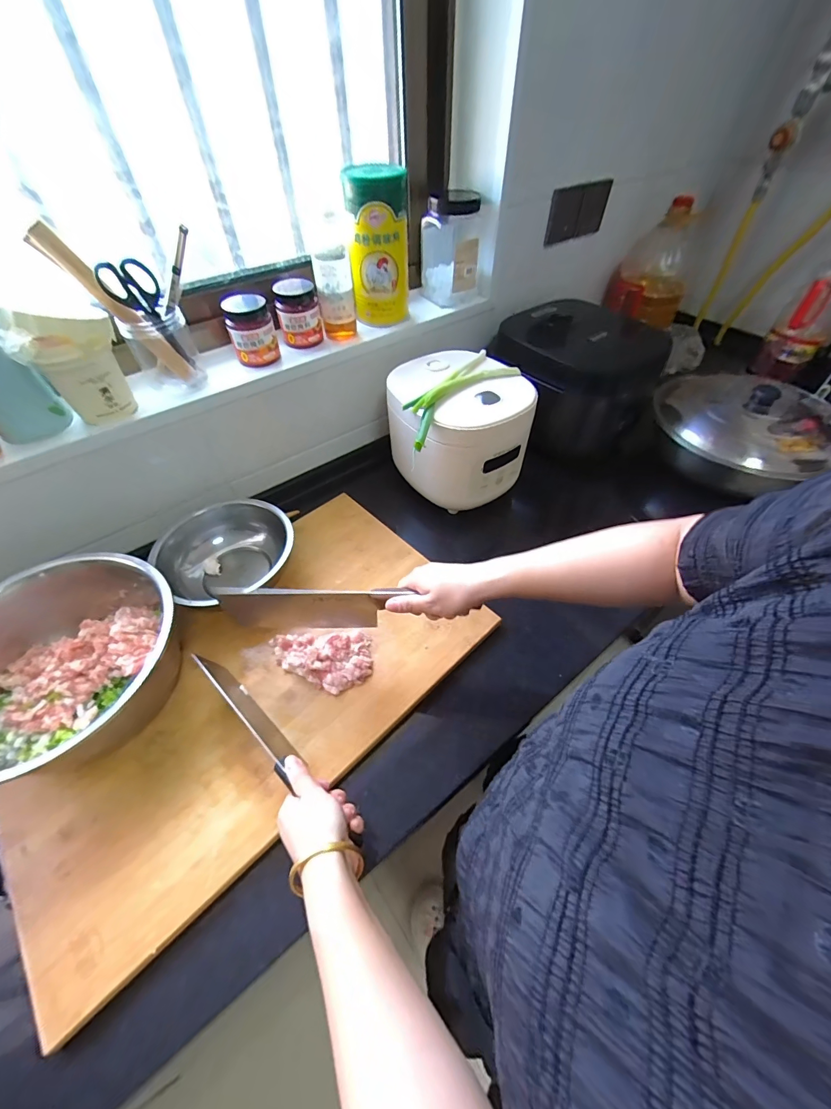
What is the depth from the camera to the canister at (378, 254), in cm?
68.2
